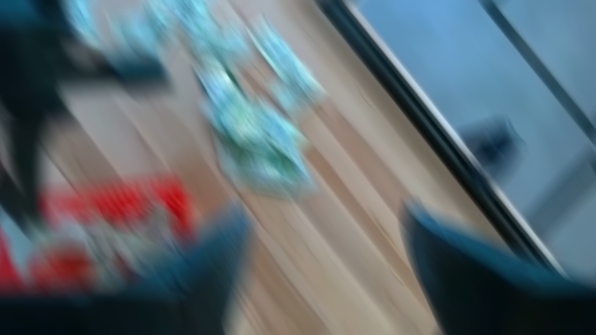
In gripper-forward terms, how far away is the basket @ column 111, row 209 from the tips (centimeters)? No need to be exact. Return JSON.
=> {"value_cm": 18}
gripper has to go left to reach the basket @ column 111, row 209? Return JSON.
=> {"value": true}
